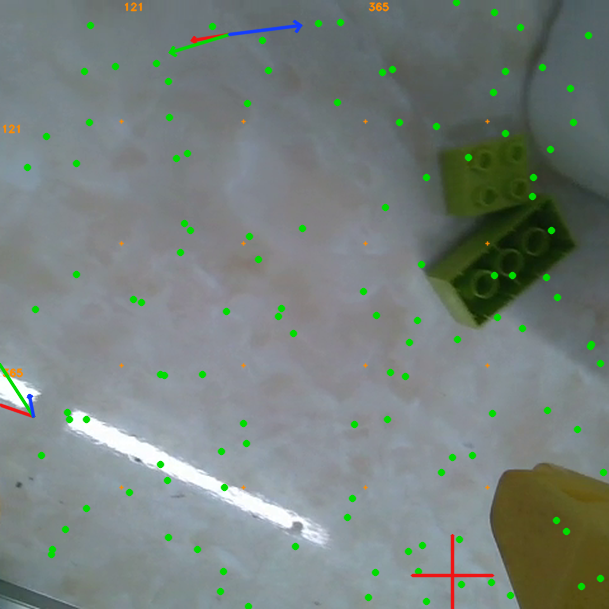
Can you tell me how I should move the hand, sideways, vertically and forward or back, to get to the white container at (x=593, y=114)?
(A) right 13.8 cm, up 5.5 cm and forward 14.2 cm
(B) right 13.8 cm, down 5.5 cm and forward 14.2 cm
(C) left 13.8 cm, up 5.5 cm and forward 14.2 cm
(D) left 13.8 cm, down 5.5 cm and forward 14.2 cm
(A) right 13.8 cm, up 5.5 cm and forward 14.2 cm
